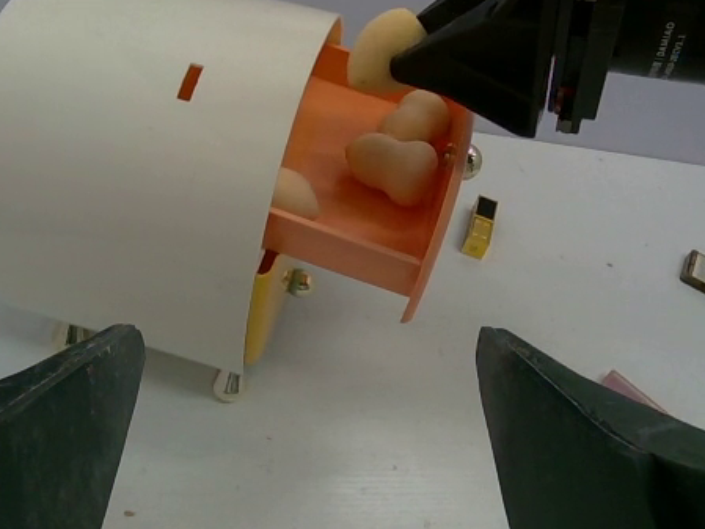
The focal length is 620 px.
pixel (x=71, y=74) vs pixel (x=168, y=506) farther	pixel (x=168, y=506)
viewer distance to pixel (x=639, y=153)	84.4 cm
pixel (x=434, y=275) distance from viewpoint	59.8 cm
